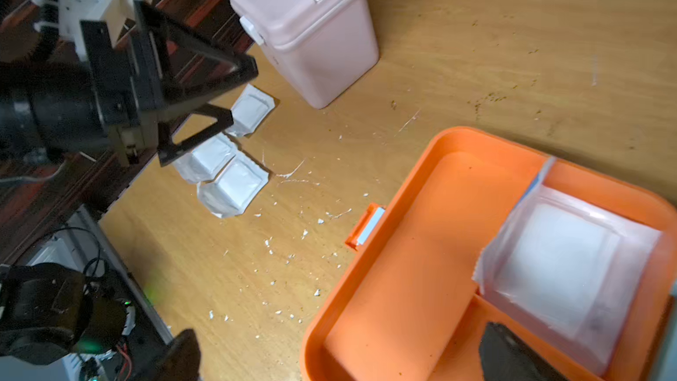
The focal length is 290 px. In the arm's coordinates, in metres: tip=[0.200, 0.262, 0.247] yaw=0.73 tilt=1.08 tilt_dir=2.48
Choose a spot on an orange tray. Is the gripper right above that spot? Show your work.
Orange tray: pixel (390, 356)
Where the gripper would land: (403, 365)
Gap right in the picture: about -0.009 m
Gap up in the picture: about 0.005 m
Picture right, in the arm's axes = (cos(yaw), sin(yaw)) = (cos(0.73), sin(0.73)) = (0.745, 0.667)
Picture up, in the arm's axes = (-sin(yaw), cos(yaw)) = (-0.667, 0.745)
Move = gap right * picture right + gap up * picture up = -0.009 * (0.745, 0.667) + 0.005 * (-0.667, 0.745) = (-0.010, -0.002) m
Target = tip + move = (0.200, 0.262) + (-0.010, -0.002) = (0.190, 0.260) m
Distance to move = sqrt((-0.010)^2 + (-0.002)^2) = 0.010 m
Lined up (within 0.02 m)? 0.010 < 0.02, so yes
